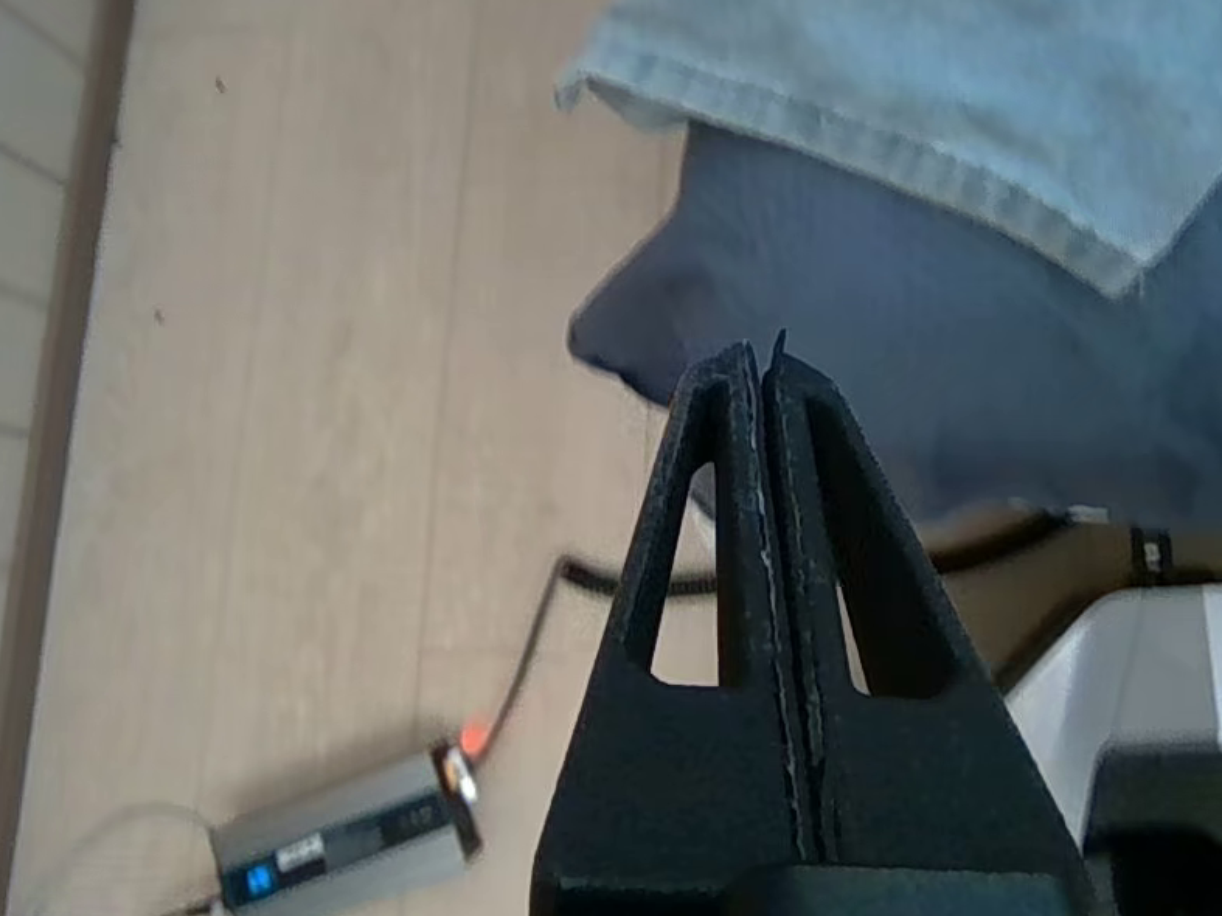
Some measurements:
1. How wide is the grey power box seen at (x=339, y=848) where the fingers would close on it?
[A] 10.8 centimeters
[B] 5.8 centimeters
[A]
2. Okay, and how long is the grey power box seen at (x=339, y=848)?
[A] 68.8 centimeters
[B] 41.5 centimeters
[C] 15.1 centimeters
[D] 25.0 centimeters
[D]
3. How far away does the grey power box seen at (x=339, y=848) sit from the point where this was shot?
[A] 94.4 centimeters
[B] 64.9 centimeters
[A]
